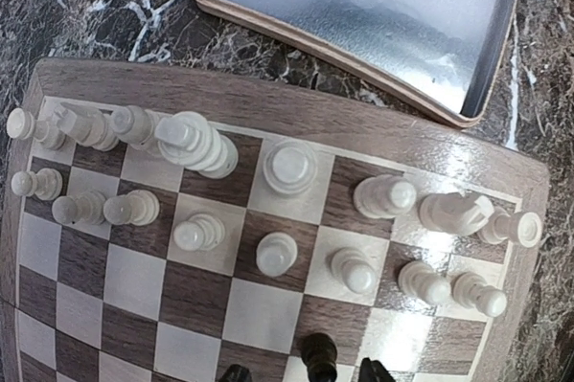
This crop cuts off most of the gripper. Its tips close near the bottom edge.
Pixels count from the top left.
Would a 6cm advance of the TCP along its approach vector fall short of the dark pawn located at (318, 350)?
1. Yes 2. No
2.
